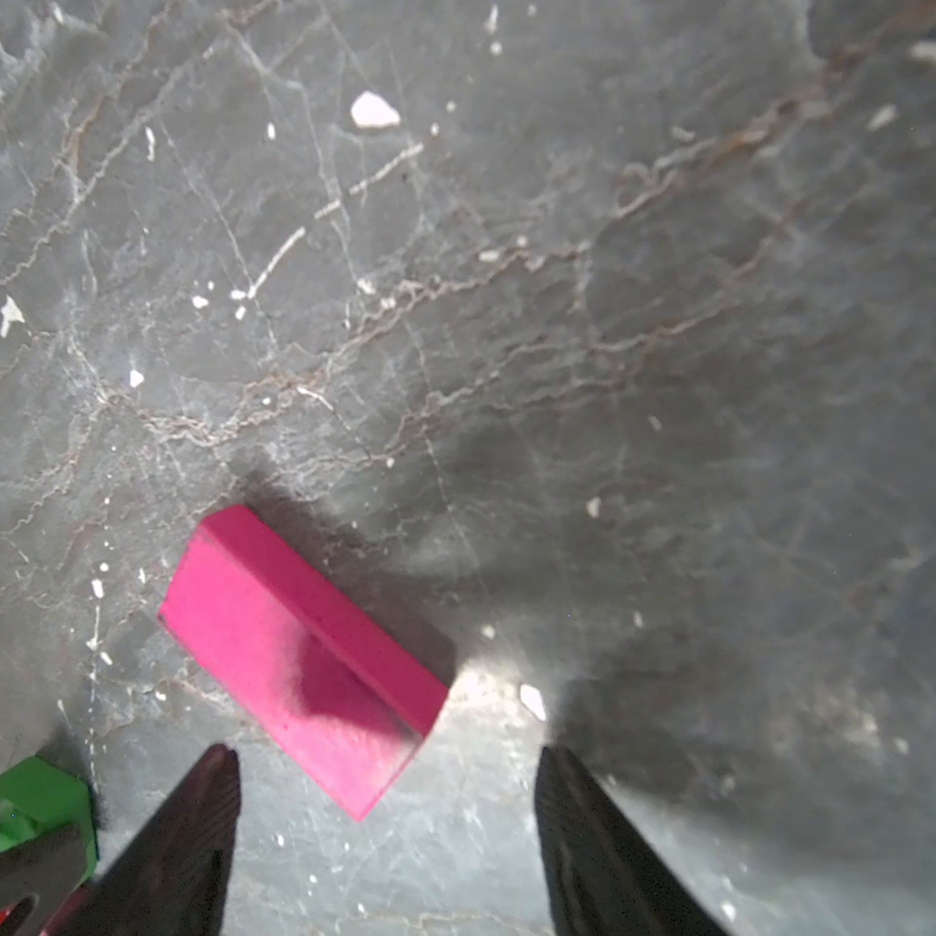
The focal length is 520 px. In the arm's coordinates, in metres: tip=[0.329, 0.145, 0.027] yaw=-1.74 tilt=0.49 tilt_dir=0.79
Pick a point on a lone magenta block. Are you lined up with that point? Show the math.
Lone magenta block: at (305, 657)
Where the gripper would land: (401, 762)
Error right in the image: about -0.020 m
Error up in the image: about 0.015 m
Image right, in the arm's axes = (cos(yaw), sin(yaw)) = (cos(-1.74), sin(-1.74)) = (-0.168, -0.986)
Image up, in the arm's axes = (-sin(yaw), cos(yaw)) = (0.986, -0.168)
Move = error right * image right + error up * image up = -0.020 * (-0.168, -0.986) + 0.015 * (0.986, -0.168) = (0.018, 0.017) m
Goal = tip + move = (0.329, 0.145) + (0.018, 0.017) = (0.347, 0.162) m
Length of the move = sqrt(0.018^2 + 0.017^2) = 0.025 m
Lined up (within 0.02 m)? 0.025 >= 0.02, so no
